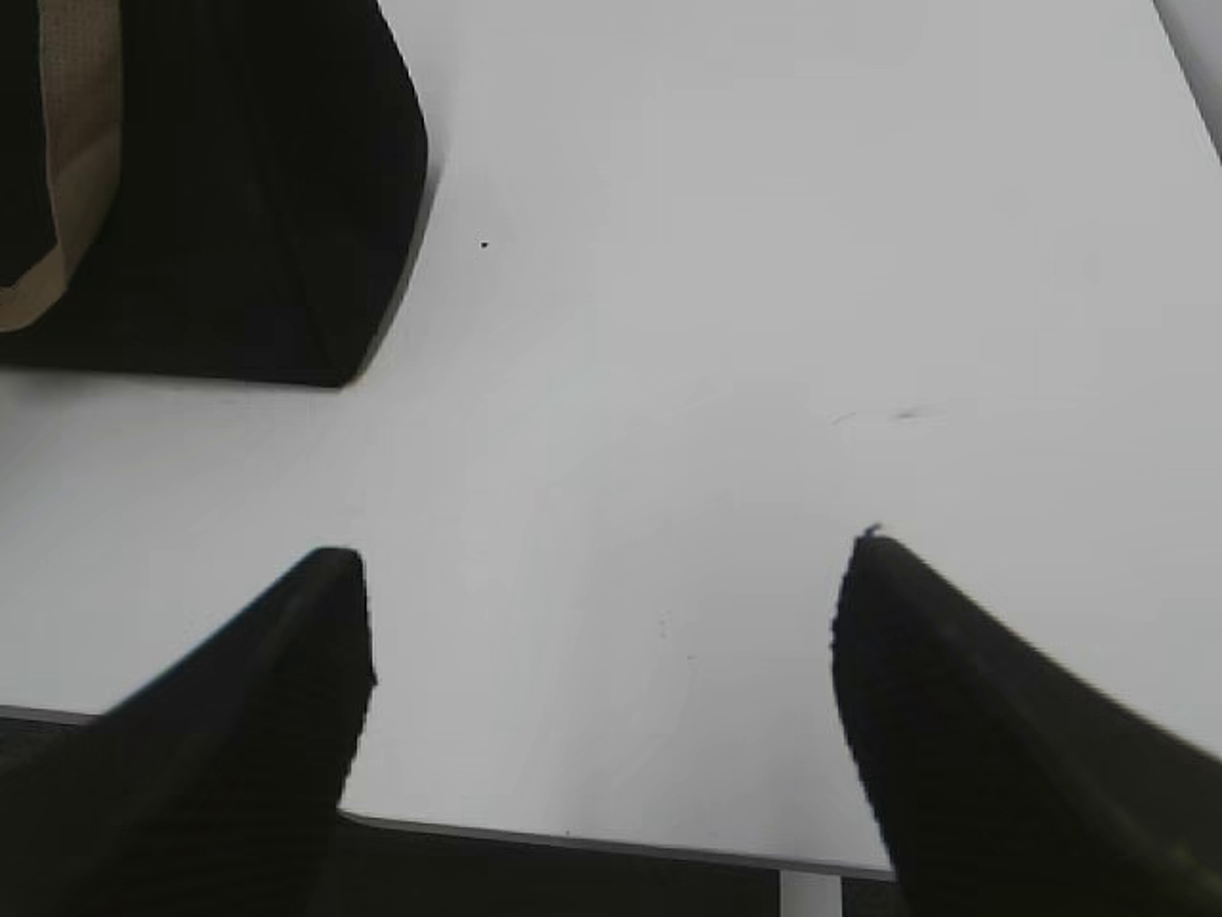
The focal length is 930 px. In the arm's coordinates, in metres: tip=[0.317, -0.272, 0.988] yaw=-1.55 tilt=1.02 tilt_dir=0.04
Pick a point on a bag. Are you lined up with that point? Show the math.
Bag: pixel (228, 193)
Going straight down, the gripper lands at: (612, 887)
Error right in the image ≈ -0.138 m
Error up in the image ≈ 0.221 m
Image right, in the arm's axes = (cos(yaw), sin(yaw)) = (cos(-1.55), sin(-1.55)) = (0.021, -1.000)
Image up, in the arm's axes = (-sin(yaw), cos(yaw)) = (1.000, 0.021)
Move = error right × image right + error up × image up = -0.138 × (0.021, -1.000) + 0.221 × (1.000, 0.021) = (0.218, 0.143) m
New position = tip + move = (0.317, -0.272) + (0.218, 0.143) = (0.535, -0.129) m
Distance to move = √(0.218² + 0.143²) = 0.261 m
Lined up (within 0.02 m)? 0.261 ≥ 0.02, so no
